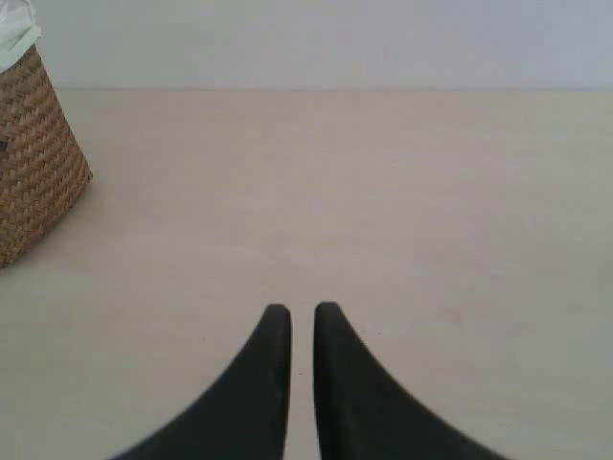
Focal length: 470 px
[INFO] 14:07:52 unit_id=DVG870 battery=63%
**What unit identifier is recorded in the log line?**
The recorded unit identifier is DVG870.

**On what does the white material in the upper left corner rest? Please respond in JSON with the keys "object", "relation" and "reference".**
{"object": "white material", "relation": "on", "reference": "brown woven basket"}

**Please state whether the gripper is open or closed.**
The gripper is nearly closed, with only a narrow gap between its fingers.

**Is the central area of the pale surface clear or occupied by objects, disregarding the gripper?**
The central area of the pale surface is clear.

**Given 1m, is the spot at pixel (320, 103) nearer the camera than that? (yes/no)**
yes

